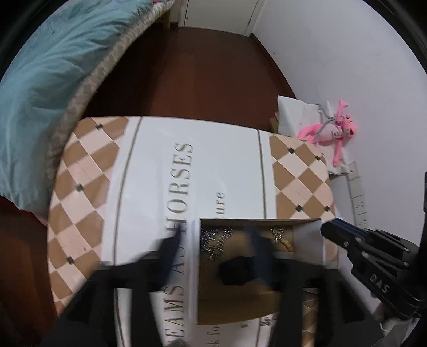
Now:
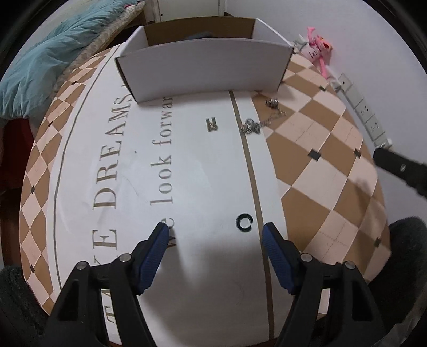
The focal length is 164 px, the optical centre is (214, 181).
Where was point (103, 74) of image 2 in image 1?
[127, 215]
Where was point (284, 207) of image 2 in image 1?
out of view
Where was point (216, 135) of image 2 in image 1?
[245, 329]
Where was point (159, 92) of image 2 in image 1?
[213, 303]
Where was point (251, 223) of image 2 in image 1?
out of view
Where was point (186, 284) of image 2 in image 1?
out of view
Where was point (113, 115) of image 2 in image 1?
[167, 306]
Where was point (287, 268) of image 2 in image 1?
on the gripper
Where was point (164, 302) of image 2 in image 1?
out of view
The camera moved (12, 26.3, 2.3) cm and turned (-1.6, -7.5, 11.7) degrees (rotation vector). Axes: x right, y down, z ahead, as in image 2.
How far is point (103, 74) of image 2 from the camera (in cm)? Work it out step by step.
Same point in image 1: (127, 215)
Lens distortion: too large to triangulate
Depth by eye ~ 20.2 cm
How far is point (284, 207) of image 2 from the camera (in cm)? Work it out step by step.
Same point in image 1: out of view, so can't triangulate
Depth by eye ~ 13.2 cm
